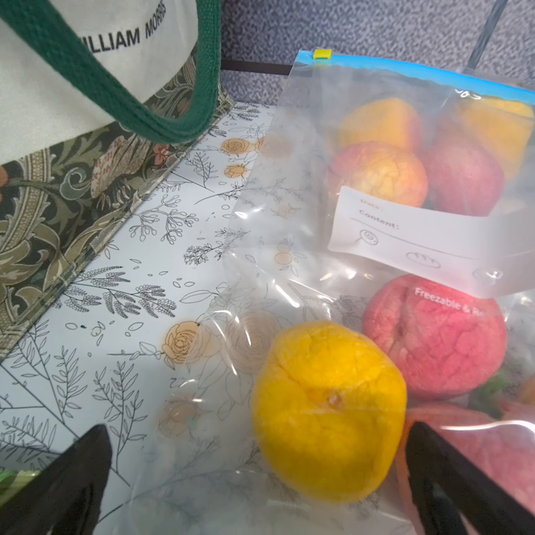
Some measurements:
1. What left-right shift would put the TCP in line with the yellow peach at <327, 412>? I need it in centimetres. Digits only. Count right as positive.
2.6
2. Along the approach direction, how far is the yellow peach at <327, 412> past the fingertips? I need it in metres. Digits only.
0.011
